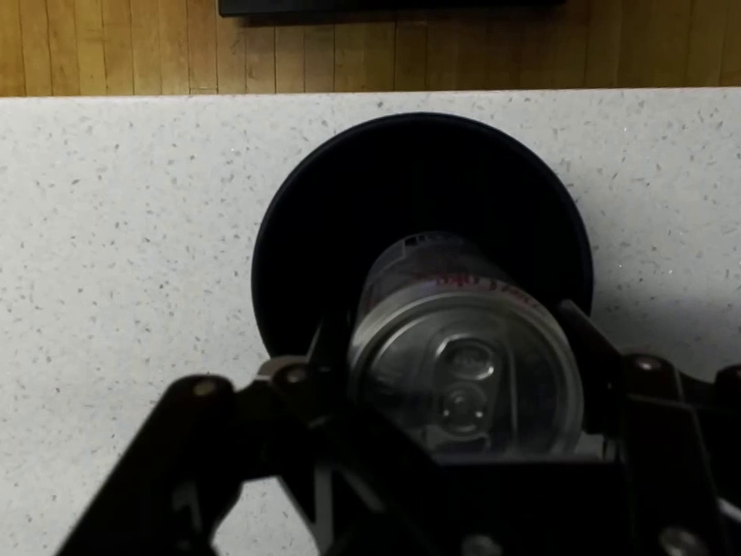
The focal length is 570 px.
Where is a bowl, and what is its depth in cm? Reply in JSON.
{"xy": [421, 177], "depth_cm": 22.5}
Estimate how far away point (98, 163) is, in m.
0.273
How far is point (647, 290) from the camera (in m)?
0.256
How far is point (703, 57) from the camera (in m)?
1.005
